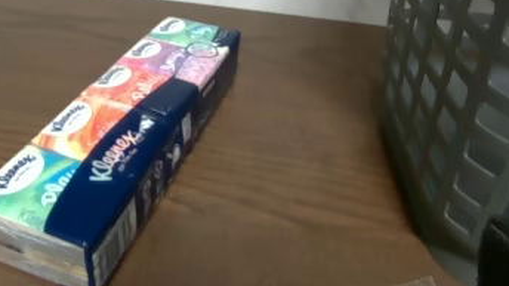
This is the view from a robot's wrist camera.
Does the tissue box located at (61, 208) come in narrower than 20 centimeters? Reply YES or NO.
YES.

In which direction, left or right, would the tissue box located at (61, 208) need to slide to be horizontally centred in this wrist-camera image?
Right.

